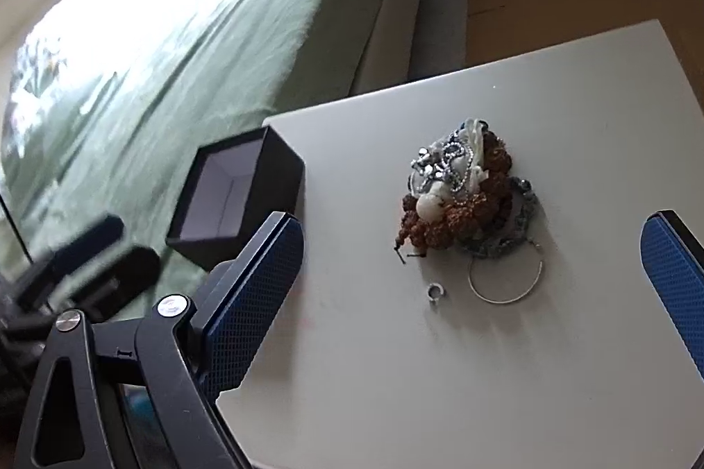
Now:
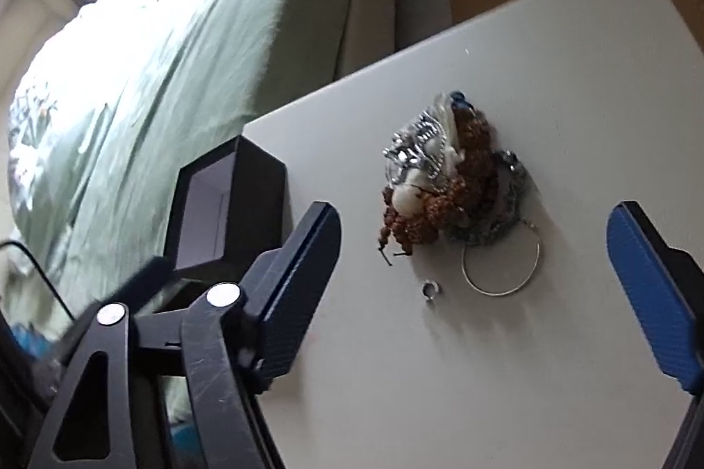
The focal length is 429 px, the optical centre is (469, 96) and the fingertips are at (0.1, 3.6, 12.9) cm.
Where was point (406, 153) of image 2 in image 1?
[432, 167]
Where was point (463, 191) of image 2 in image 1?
[483, 205]
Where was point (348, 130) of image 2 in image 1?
[372, 139]
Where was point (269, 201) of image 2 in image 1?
[284, 193]
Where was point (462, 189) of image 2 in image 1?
[482, 204]
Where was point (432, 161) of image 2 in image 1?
[456, 176]
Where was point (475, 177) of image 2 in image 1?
[495, 195]
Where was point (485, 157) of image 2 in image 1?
[505, 179]
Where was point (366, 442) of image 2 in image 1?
[353, 429]
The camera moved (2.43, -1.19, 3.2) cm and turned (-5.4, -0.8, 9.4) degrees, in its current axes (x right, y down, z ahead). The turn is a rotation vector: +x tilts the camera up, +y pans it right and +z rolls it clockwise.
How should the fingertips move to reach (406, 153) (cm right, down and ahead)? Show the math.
In image 1: (432, 167)
Lens distortion: small
Corrected for the turn = (432, 167) rotated by (5.4, 0.8, -9.4) degrees = (447, 131)
Shift in x = 447 - 406 = 41 px
Pixels from centre = 447 - 469 = -22 px
Depth = (focal length * move right - pixels from centre * move ahead) / shift = (429 * 2.43 - (-22) * 3.2) / 41 = (1042.47 - (-70.4)) / 41 = 1112.87 / 41 = 27.1 cm
Right of the camera = (x - centre x) * depth / focal length = (406 - 469) * 27.1 / 429 = -4.0 cm
Down from the camera = (y - centre y) * depth / focal length = (153 - 96) * 27.1 / 429 = 3.6 cm
Offset = (right, down, depth) - fingertips = (-4.0, 3.6, 27.1) - (0.1, 3.6, 12.9) = (-4.1, 0.0, 14.2) cm
Would the fingertips close on that exact spot? no
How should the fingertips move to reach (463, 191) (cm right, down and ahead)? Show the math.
In image 1: (483, 205)
Lens distortion: small
Corrected for the turn = (483, 205) rotated by (5.4, 0.8, -9.4) degrees = (503, 159)
Shift in x = 503 - 463 = 40 px
Pixels from centre = 503 - 469 = 34 px
Depth = (focal length * move right - pixels from centre * move ahead) / shift = (429 * 2.43 - 34 * 3.2) / 40 = (1042.47 - 108.8) / 40 = 933.67 / 40 = 23.3 cm
Right of the camera = (x - centre x) * depth / focal length = (463 - 469) * 23.3 / 429 = -0.3 cm
Down from the camera = (y - centre y) * depth / focal length = (191 - 96) * 23.3 / 429 = 5.2 cm
Offset = (right, down, depth) - fingertips = (-0.3, 5.2, 23.3) - (0.1, 3.6, 12.9) = (-0.4, 1.6, 10.4) cm
Would the fingertips close on that exact spot? no
